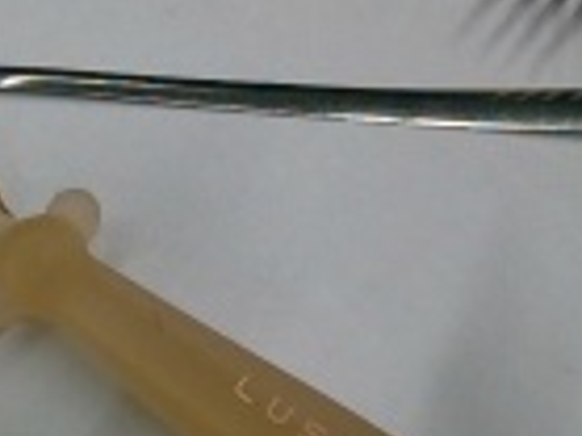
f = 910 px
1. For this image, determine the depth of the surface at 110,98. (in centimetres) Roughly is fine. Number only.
17
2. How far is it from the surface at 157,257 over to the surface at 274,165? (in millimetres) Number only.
29
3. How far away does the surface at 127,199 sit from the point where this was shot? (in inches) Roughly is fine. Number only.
6
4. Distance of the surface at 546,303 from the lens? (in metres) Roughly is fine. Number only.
0.16
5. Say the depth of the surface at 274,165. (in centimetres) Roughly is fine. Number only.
17
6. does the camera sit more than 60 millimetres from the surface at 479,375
yes
